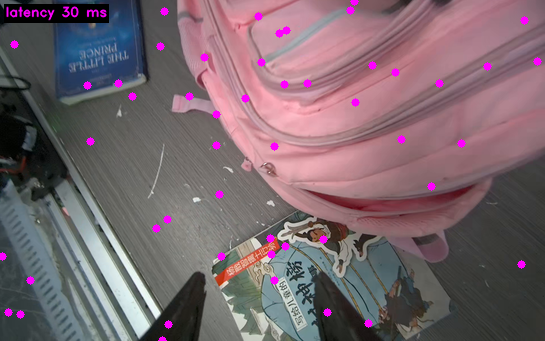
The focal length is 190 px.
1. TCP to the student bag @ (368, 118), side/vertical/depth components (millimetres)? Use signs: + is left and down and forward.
[-80, -58, 77]
